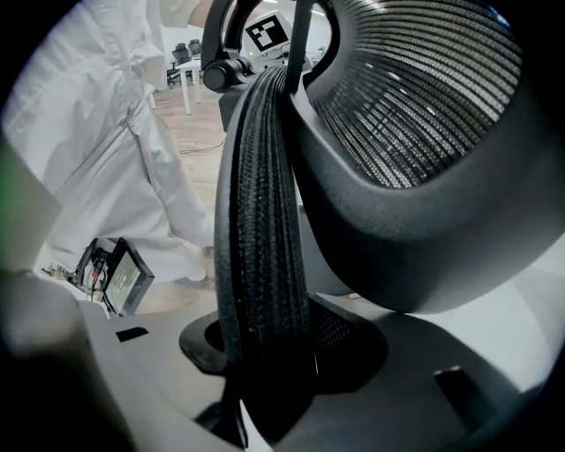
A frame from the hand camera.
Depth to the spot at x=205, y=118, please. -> 1.37 m
